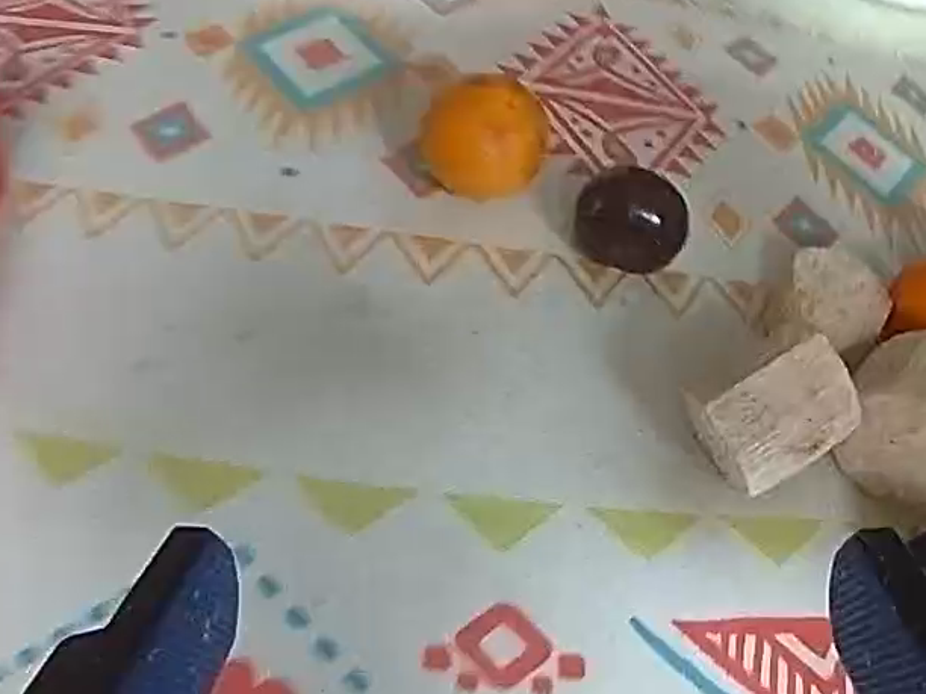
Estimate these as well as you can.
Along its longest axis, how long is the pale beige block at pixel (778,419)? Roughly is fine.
~3 cm
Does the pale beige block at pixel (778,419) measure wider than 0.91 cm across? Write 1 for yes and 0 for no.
1
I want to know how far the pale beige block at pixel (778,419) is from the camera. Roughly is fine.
~18 cm
